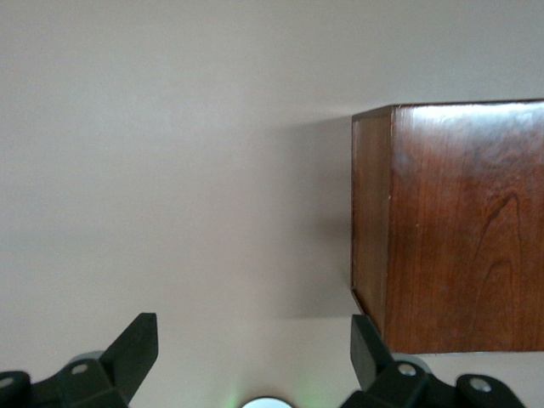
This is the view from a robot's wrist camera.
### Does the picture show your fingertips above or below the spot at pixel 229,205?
below

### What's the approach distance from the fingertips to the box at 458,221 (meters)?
0.267 m

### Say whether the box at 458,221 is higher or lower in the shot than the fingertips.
higher

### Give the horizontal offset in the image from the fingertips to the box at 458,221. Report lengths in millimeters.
right: 250 mm

